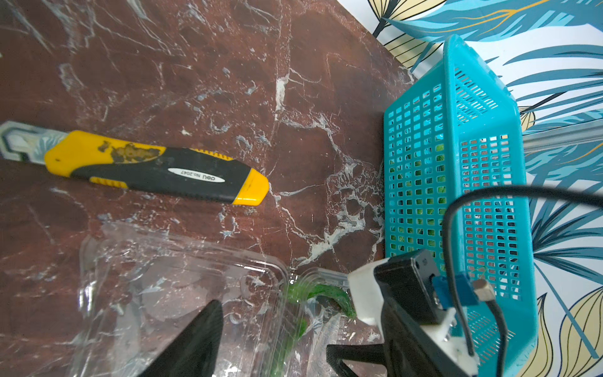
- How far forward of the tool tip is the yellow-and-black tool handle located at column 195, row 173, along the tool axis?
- The yellow-and-black tool handle located at column 195, row 173: 8.1 cm.
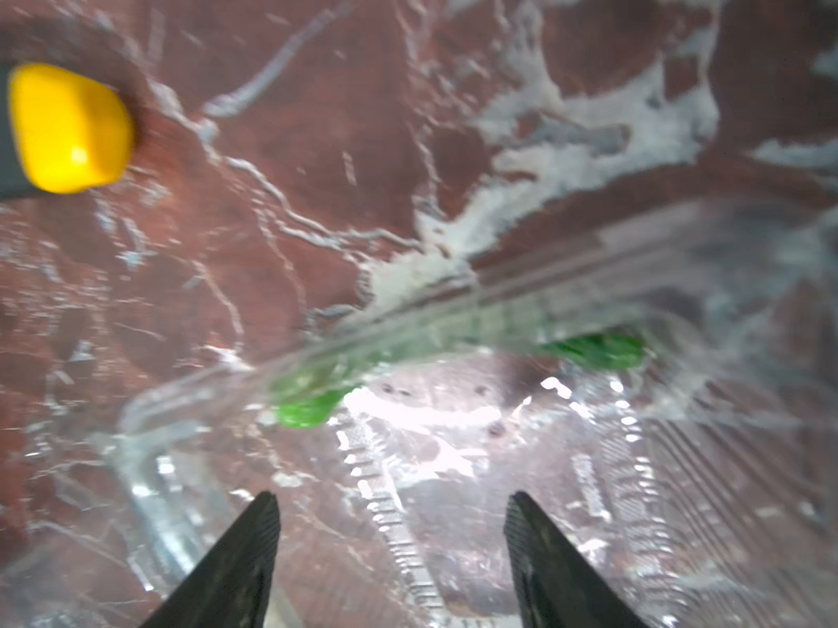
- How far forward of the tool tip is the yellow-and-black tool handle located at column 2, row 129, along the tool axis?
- The yellow-and-black tool handle located at column 2, row 129: 5.0 cm.
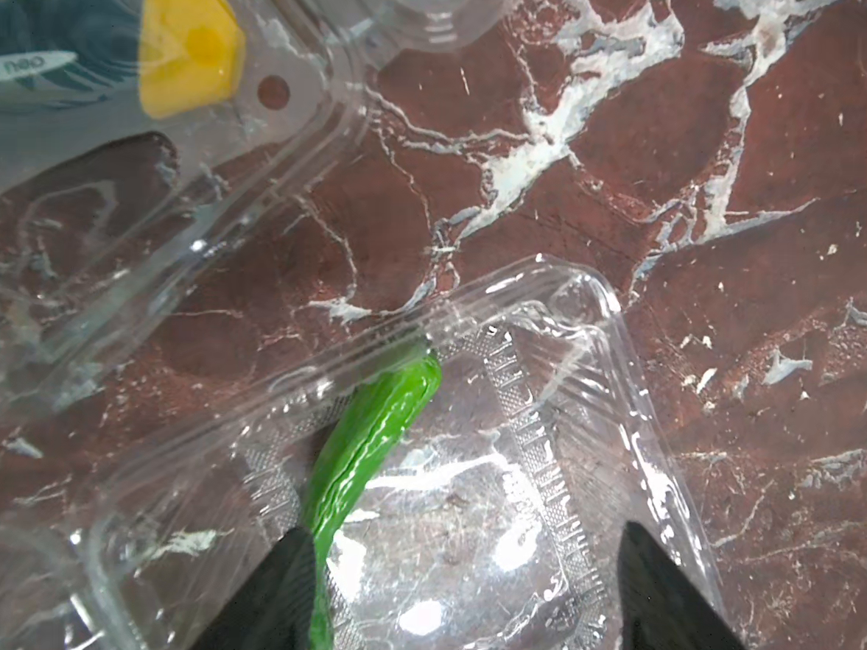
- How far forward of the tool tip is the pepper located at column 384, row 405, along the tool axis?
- The pepper located at column 384, row 405: 6.1 cm.
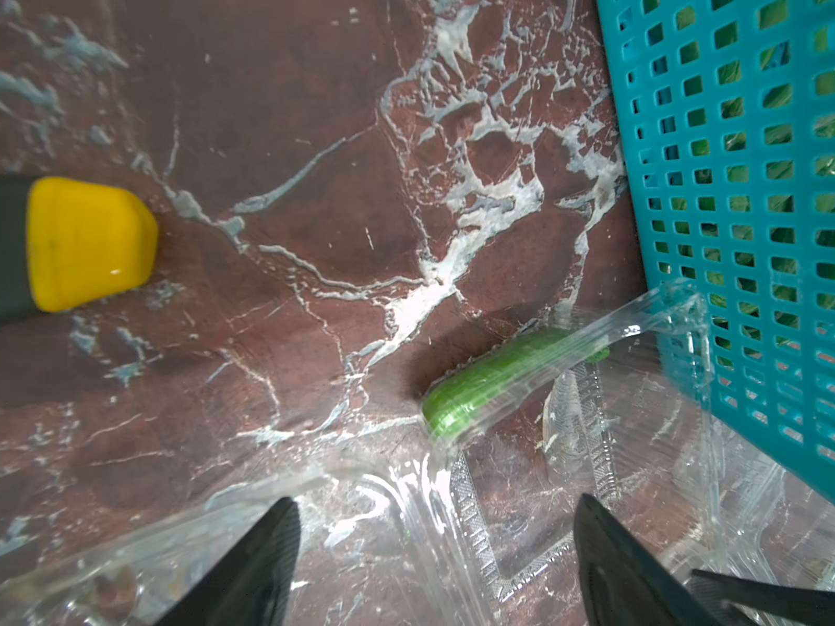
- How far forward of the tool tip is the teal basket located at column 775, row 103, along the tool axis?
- The teal basket located at column 775, row 103: 7.1 cm.
